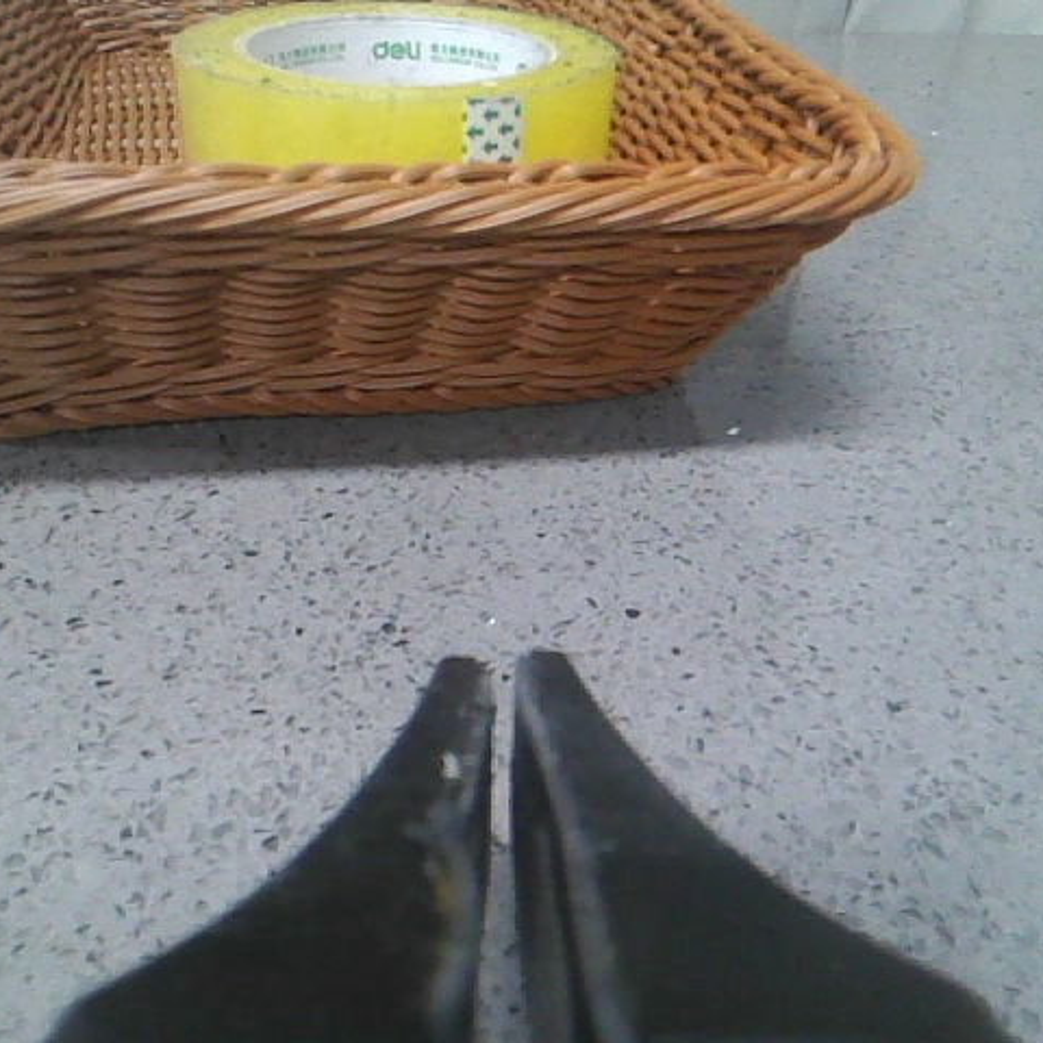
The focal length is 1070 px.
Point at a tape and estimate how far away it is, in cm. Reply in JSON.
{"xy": [394, 88], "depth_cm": 22.7}
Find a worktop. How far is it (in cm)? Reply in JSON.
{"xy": [933, 566], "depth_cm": 21.3}
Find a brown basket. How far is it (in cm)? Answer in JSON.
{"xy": [346, 305], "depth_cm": 20.5}
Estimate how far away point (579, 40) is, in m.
0.282
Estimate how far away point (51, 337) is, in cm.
20.3
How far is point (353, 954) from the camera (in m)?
0.059
